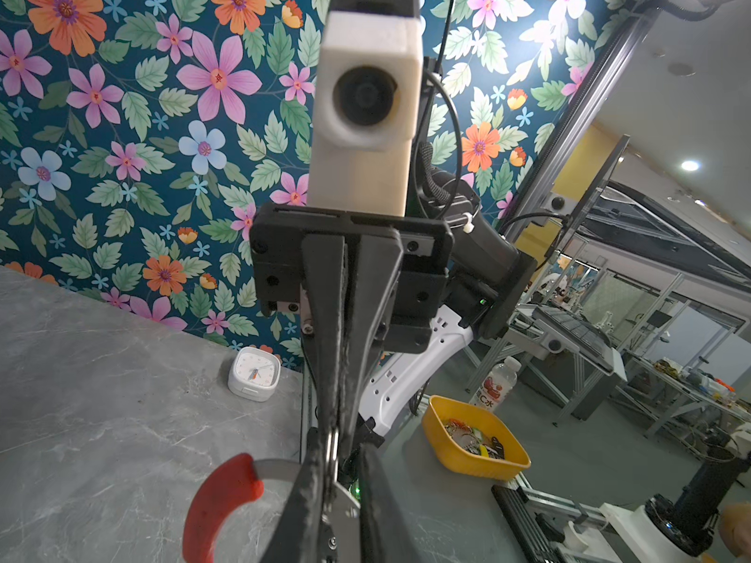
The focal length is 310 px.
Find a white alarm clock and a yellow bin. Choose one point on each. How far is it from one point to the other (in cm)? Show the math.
White alarm clock: pixel (254, 374), depth ≈ 59.8 cm
Yellow bin: pixel (501, 470), depth ≈ 67.8 cm
Offset in the image plane ≈ 55.3 cm
Depth offset = 67.8 − 59.8 = 8.0 cm
Total distance = √(offset in the image plane² + depth offset²) = √(55.3² + 8.0²) = 55.9 cm
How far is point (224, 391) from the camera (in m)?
0.58
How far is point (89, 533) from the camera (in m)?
0.33
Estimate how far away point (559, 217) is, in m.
0.55
